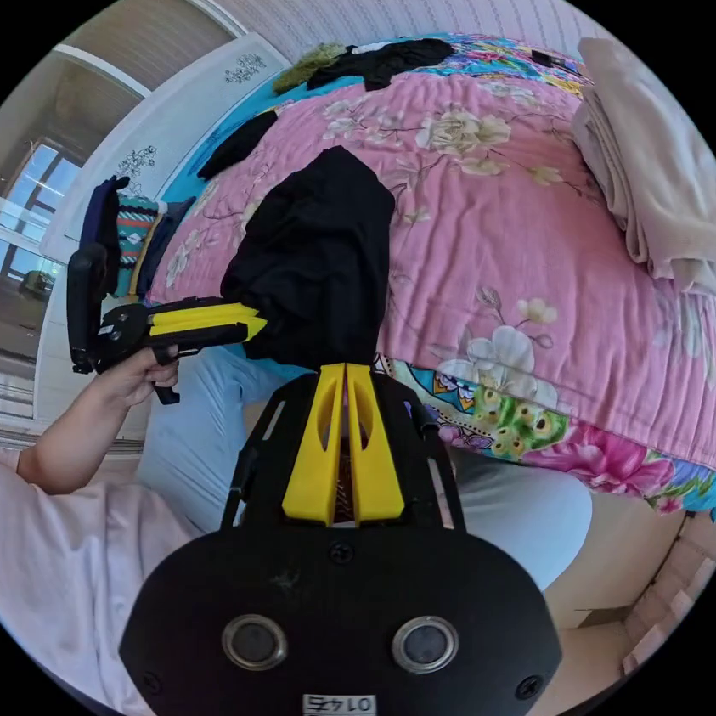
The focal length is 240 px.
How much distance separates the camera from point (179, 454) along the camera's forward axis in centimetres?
32.7

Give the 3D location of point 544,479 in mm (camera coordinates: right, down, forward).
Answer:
(257, 161, 242)

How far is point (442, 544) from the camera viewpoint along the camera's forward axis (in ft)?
0.145

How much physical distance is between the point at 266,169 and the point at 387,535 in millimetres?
767

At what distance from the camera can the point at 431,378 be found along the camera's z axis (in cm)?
28.9

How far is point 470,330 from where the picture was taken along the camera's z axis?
26.2 centimetres

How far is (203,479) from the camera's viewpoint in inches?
12.34

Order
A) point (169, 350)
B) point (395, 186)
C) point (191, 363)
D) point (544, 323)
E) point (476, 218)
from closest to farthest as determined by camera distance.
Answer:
point (169, 350) < point (544, 323) < point (476, 218) < point (395, 186) < point (191, 363)

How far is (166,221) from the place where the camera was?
63.3 cm

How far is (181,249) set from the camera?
1.884 ft

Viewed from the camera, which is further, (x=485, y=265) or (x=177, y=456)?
(x=177, y=456)

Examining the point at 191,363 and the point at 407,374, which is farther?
the point at 191,363

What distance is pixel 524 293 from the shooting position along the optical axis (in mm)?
240

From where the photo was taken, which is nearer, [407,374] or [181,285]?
[407,374]

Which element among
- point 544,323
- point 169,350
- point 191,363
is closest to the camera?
point 169,350

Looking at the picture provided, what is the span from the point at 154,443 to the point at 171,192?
4.244 feet

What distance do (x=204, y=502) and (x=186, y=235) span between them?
0.755 meters

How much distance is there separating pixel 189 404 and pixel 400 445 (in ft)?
1.549

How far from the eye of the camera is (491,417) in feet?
0.884

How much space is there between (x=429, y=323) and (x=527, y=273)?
0.143 meters

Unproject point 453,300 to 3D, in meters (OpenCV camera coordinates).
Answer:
(0.117, -0.070, 0.273)

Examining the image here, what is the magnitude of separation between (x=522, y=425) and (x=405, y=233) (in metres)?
0.302

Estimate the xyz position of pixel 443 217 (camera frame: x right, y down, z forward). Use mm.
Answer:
(127, -205, 302)
